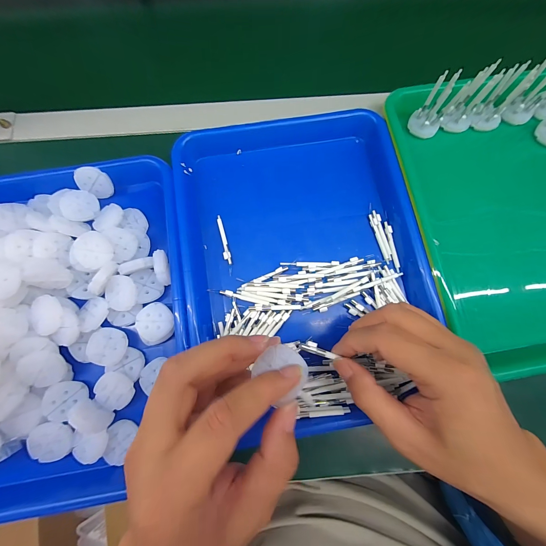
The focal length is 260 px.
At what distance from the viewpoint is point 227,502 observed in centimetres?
14.4

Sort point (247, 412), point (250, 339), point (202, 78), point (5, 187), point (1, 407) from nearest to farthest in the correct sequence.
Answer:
point (247, 412) < point (250, 339) < point (1, 407) < point (5, 187) < point (202, 78)

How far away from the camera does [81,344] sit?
10.37 inches

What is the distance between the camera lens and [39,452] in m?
0.240

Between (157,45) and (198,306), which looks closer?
(198,306)

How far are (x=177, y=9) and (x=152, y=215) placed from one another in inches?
52.24

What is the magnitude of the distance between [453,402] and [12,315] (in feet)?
1.200

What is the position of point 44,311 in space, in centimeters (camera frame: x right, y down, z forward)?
(-21.9, 3.7, 24.8)

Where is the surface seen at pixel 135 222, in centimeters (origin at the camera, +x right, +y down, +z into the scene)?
(-15.6, -5.8, 29.4)

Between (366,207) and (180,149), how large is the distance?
0.221 metres

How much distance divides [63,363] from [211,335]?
0.476ft

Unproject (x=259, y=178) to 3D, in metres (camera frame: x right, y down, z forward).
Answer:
(-0.016, -0.115, 0.314)

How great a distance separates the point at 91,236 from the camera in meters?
0.260

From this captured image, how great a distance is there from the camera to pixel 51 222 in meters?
0.263

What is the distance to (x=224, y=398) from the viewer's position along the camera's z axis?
13.7cm

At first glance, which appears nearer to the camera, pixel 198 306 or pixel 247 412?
pixel 247 412

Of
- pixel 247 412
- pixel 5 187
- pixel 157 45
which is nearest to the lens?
pixel 247 412

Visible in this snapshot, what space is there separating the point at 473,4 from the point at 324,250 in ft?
4.897

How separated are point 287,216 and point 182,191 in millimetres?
121

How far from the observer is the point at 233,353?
5.96 inches

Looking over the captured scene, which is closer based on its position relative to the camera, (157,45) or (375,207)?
(375,207)

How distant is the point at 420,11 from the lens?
112.8 cm

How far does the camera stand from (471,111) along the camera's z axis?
11.77 inches
